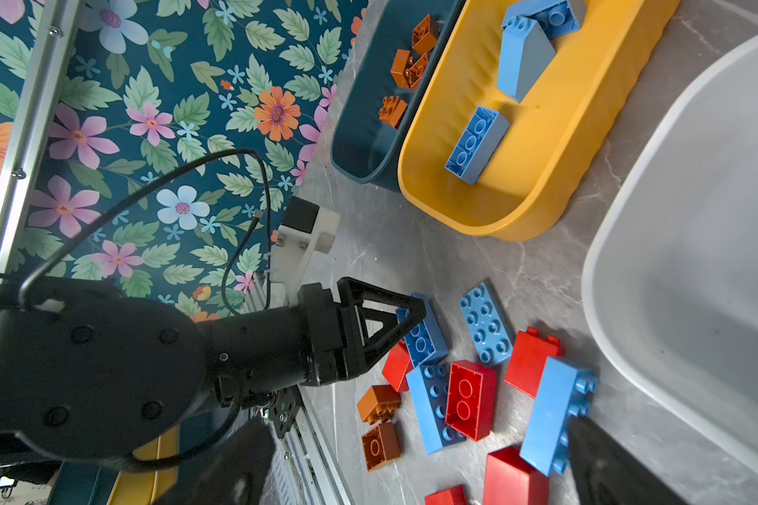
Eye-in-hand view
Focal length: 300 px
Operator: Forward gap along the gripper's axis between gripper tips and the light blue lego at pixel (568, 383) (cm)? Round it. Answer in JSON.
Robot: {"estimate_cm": 7}
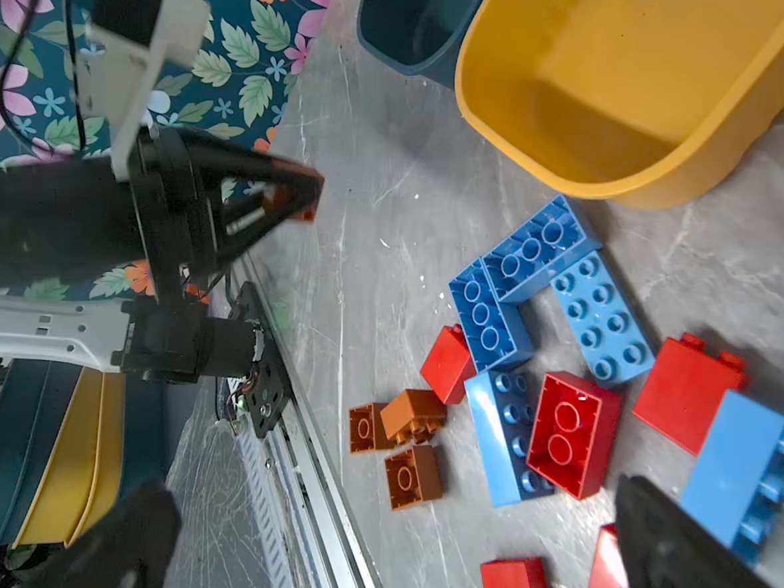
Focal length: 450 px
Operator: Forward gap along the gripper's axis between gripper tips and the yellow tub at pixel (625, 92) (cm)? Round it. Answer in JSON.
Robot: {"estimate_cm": 21}
